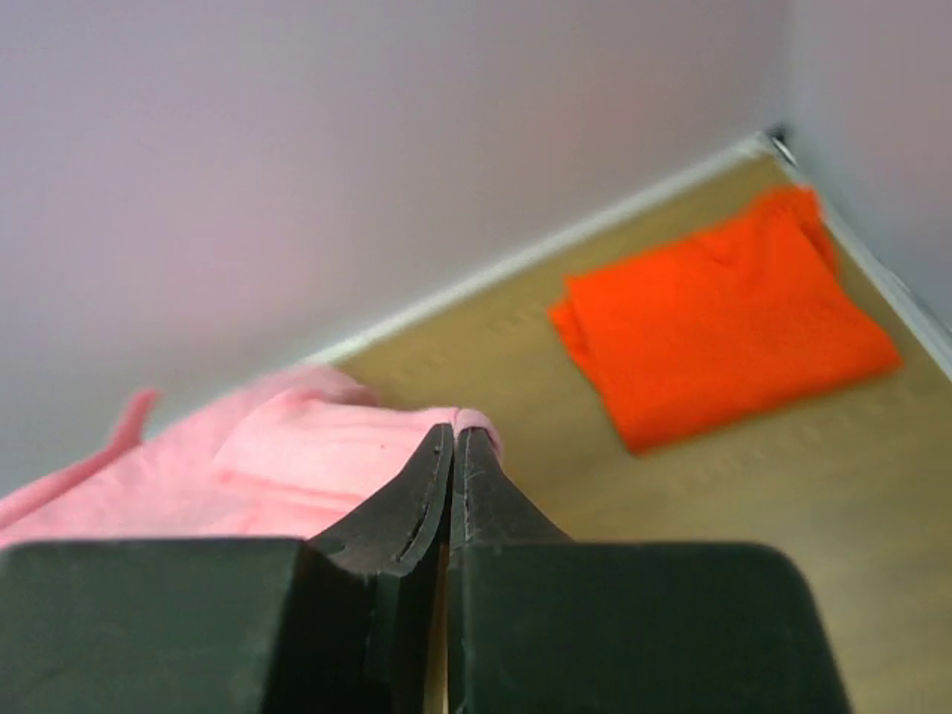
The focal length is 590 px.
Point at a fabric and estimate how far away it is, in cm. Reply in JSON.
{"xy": [729, 323], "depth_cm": 52.3}
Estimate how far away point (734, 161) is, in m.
0.636
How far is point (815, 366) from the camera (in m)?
0.476
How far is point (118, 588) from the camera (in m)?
0.032
